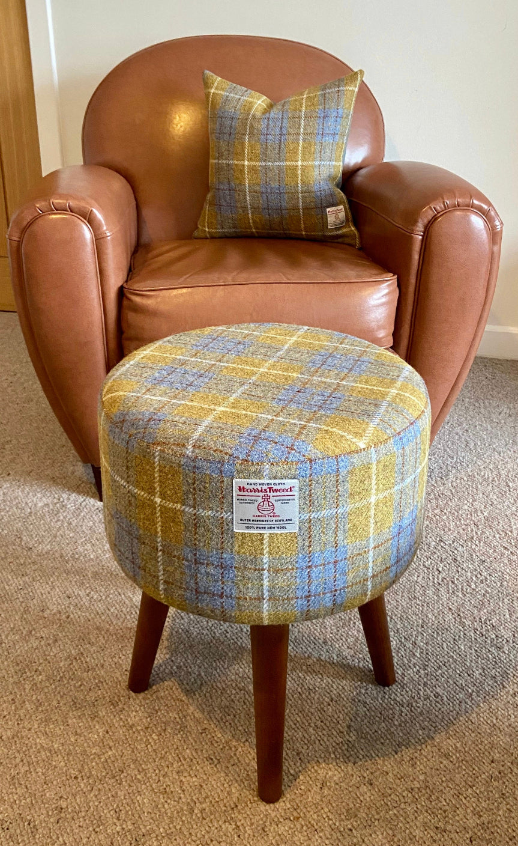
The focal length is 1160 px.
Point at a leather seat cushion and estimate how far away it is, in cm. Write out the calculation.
Position in the image: (256, 288)
Opposite edges: (124, 288), (395, 288)
Apparent size = 395 - 124 = 271 px
Physical size ~ 48.4 cm
Distance from the camera = focal length * physical size / apparent size = 1160 * 48.4 / 271 = 207.2 cm
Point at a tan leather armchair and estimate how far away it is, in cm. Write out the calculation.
Position in the image: (180, 282)
Opposite edges: (12, 228), (499, 246)
Apparent size = sqrt((499 - 12)**2 + (246 - 228)**2) = 487 px
Physical size ~ 88.7 cm
Distance from the camera = focal length * physical size / apparent size = 1160 * 88.7 / 487 = 211.3 cm
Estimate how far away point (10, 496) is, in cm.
218.8
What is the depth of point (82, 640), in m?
1.838
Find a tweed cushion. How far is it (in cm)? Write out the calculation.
Position in the image: (263, 437)
Opposite edges: (101, 468), (426, 470)
Apparent size = sqrt((426 - 101)**2 + (470 - 468)**2) = 325 px
Physical size ~ 42.6 cm
Distance from the camera = focal length * physical size / apparent size = 1160 * 42.6 / 325 = 152.0 cm
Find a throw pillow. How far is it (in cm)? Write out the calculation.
Position in the image: (279, 161)
Opposite edges: (262, 236), (296, 94)
Apparent size = sqrt((296 - 262)**2 + (236 - 94)**2) = 146 px
Physical size ~ 29.2 cm
Distance from the camera = focal length * physical size / apparent size = 1160 * 29.2 / 146 = 232.0 cm
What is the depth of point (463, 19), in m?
2.575
